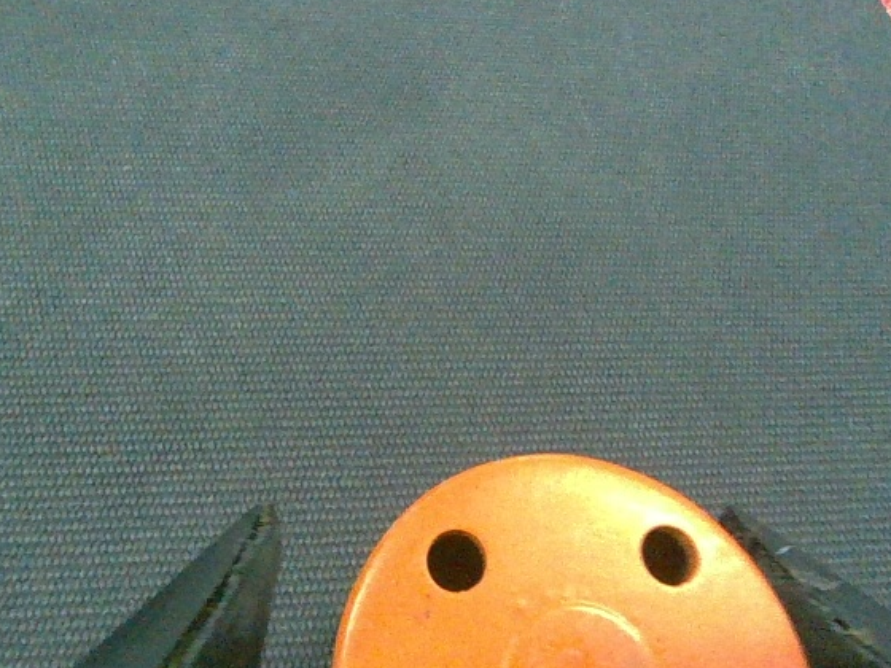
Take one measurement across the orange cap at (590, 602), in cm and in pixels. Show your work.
Real size ≈ 4.9 cm
Edges: (349, 602), (778, 602)
Size in the image = 778 − 349 = 429 px
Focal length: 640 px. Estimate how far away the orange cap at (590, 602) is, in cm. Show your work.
Depth = focal length × real size / size in the image = 640 × 4.9 / 429 = 7.3 cm
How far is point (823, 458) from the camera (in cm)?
14.8
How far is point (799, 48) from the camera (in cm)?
22.4
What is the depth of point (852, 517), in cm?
14.1
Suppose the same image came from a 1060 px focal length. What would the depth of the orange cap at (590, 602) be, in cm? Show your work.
Depth = focal length × real size / size in the image = 1060 × 4.9 / 429 = 12.1 cm
